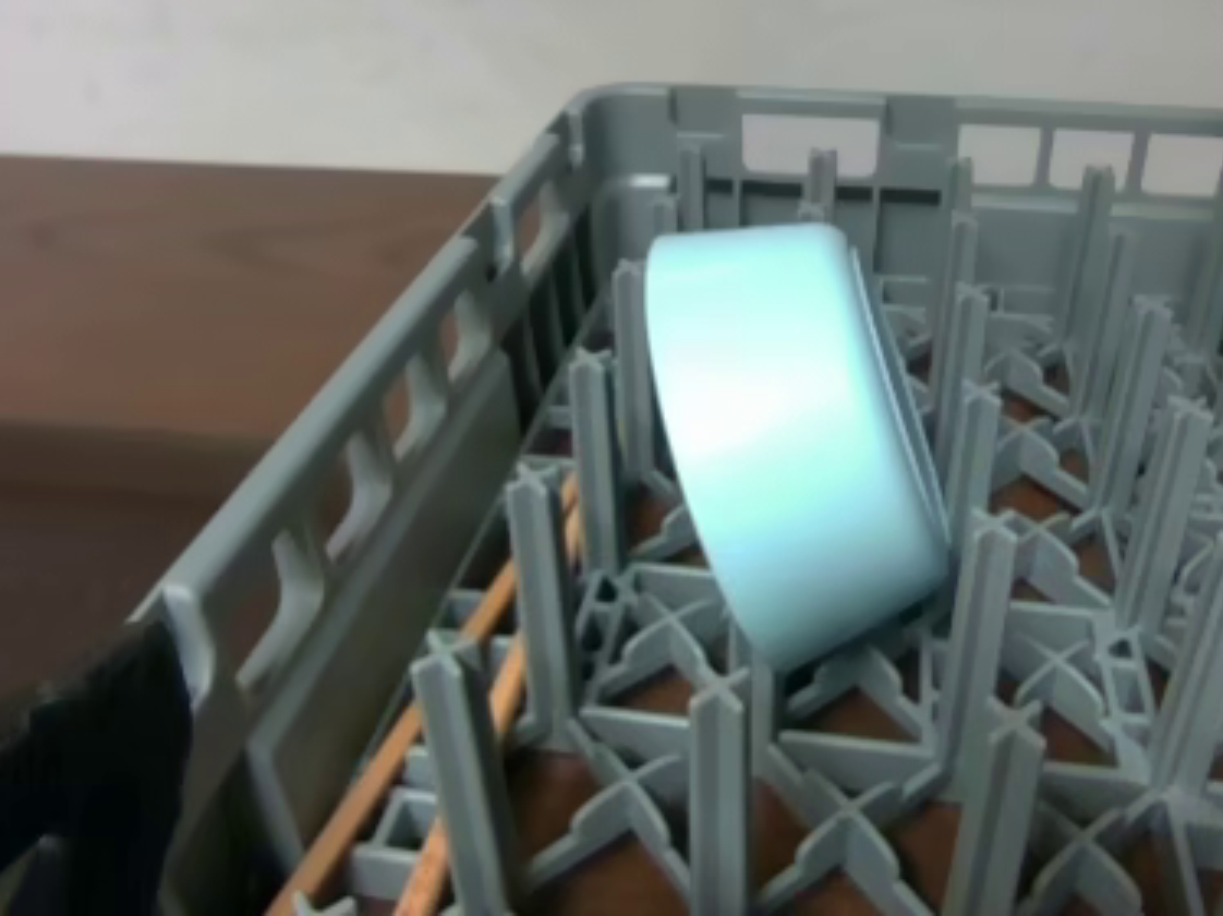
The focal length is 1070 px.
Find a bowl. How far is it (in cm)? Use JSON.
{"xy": [792, 446], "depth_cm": 23.0}
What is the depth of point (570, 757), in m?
0.279
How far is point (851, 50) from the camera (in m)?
0.583
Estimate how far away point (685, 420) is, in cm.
23.0
